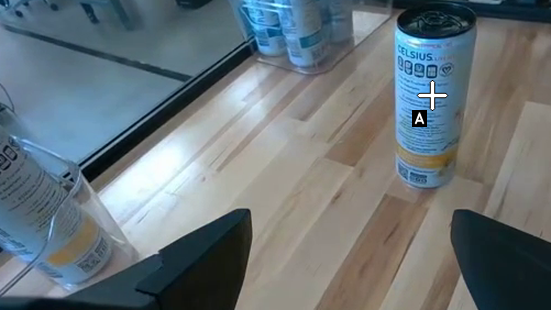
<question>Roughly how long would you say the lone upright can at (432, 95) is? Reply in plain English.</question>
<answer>Best guess, 157mm.</answer>
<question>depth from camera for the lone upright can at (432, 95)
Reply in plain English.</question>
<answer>It's roughly 262mm from the lens.</answer>
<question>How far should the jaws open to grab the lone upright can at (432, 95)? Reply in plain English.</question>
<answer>Around 54mm across.</answer>
